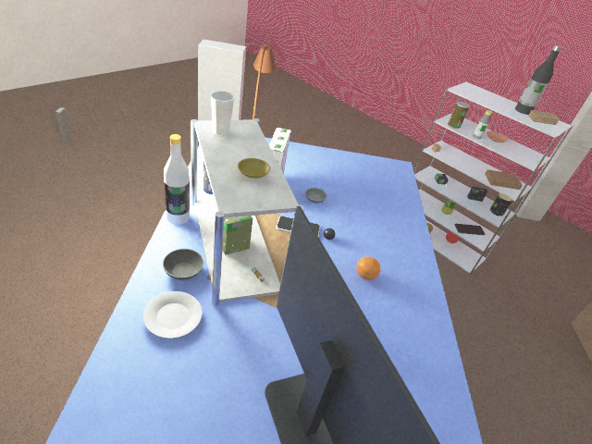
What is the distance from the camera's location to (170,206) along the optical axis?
129.9 cm

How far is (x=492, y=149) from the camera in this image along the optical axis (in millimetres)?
2085

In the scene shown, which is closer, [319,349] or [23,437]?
[319,349]

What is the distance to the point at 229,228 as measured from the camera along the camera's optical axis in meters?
1.192

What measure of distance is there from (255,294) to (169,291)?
0.234m

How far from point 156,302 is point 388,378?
69.2cm

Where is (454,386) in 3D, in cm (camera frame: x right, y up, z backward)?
(39.3, -41.0, -106.0)

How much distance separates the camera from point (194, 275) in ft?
3.777

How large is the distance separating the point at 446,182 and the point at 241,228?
160.7 centimetres

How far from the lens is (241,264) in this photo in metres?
1.239

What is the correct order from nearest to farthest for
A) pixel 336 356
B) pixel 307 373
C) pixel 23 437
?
pixel 336 356 < pixel 307 373 < pixel 23 437

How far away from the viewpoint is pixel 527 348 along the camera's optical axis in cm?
209.3

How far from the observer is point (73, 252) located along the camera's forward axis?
2.083 m

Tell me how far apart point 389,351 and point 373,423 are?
18.01 inches

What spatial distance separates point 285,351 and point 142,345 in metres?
0.351

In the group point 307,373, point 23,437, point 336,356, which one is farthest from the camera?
point 23,437

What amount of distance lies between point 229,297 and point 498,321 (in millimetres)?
1640

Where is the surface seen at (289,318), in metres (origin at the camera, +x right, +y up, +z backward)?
(-0.015, -0.226, -0.976)

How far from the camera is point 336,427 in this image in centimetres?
80.5

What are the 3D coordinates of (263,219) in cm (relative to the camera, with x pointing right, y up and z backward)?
(-11.4, 0.7, -142.8)

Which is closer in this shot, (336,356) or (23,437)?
(336,356)

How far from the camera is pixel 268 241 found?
1348mm
